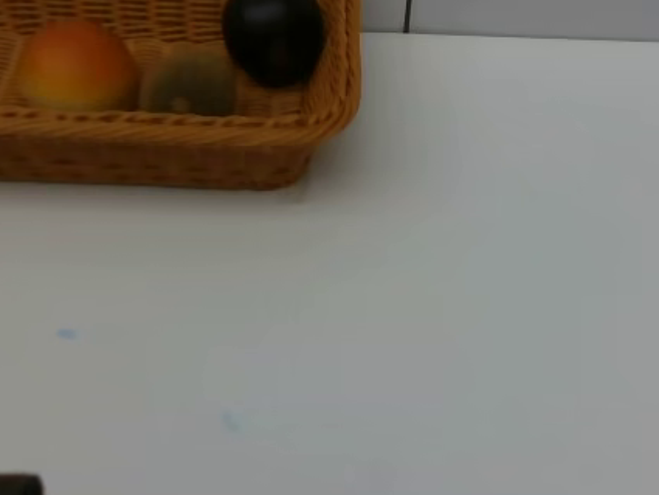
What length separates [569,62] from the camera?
601mm

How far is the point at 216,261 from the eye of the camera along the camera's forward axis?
475 millimetres

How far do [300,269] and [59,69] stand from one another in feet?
0.52

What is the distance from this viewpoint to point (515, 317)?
452mm

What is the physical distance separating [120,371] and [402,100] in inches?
9.80

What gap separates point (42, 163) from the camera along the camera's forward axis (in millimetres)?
490

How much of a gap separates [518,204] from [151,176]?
0.650 ft

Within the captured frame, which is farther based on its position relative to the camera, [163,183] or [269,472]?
[163,183]

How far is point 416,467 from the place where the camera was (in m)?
0.39

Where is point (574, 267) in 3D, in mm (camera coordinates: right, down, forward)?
(125, 10, 475)

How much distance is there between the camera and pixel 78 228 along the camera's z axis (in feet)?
1.61

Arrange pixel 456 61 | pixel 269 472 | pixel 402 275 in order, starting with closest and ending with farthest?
pixel 269 472 < pixel 402 275 < pixel 456 61

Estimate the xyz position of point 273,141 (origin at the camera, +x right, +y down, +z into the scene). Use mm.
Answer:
(-26, -50, 443)

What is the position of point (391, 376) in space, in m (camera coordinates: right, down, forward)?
(0.028, 0.059, 0.426)

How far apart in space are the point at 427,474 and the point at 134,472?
0.403ft

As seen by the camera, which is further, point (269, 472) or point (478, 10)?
point (478, 10)

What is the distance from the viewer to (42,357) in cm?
43.2

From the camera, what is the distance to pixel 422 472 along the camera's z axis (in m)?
0.39

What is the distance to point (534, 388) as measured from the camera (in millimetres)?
423

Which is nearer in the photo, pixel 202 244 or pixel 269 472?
pixel 269 472

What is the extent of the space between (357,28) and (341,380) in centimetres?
19.1

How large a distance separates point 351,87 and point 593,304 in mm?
160

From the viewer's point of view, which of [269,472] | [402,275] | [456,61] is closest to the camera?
[269,472]
